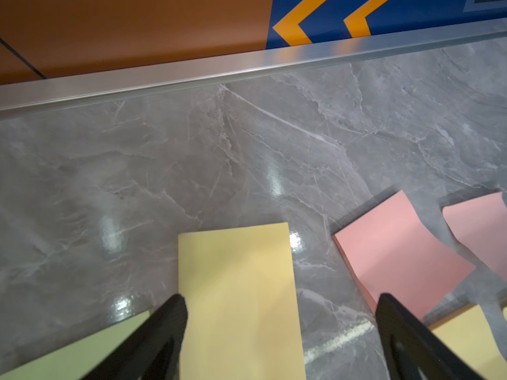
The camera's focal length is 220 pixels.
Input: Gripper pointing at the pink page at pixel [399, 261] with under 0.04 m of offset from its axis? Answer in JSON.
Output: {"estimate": false}
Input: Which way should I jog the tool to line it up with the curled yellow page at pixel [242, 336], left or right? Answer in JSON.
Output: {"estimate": "left"}
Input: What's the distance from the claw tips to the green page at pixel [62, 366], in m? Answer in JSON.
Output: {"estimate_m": 0.136}
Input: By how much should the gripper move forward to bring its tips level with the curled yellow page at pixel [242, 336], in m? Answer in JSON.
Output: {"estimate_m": 0.022}
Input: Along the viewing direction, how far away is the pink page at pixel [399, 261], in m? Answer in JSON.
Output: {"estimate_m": 0.178}
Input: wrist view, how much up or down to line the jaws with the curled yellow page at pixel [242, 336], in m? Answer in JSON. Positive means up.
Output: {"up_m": -0.059}
